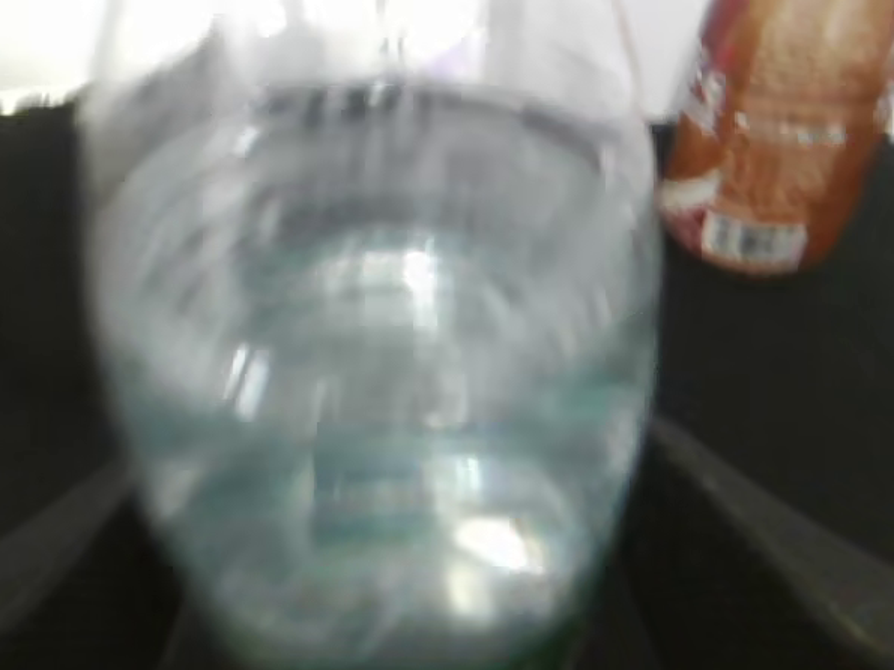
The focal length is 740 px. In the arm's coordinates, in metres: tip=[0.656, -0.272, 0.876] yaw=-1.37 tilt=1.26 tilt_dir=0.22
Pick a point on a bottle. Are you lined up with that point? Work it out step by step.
Bottle: pixel (782, 128)
Where the gripper would land if it went straight down: (422, 601)
Offset right in the image ≈ 0.098 m
Offset up in the image ≈ 0.101 m
Image right, in the arm's axes = (cos(yaw), sin(yaw)) = (cos(-1.37), sin(-1.37)) = (0.199, -0.980)
Image up, in the arm's axes = (-sin(yaw), cos(yaw)) = (0.980, 0.199)
Move = offset right × image right + offset up × image up = 0.098 × (0.199, -0.980) + 0.101 × (0.980, 0.199) = (0.118, -0.076) m
New position = tip + move = (0.656, -0.272) + (0.118, -0.076) = (0.774, -0.348) m
Length of the move = √(0.118² + (-0.076)²) = 0.140 m
Lined up (within 0.02 m)? 0.140 ≥ 0.02, so no
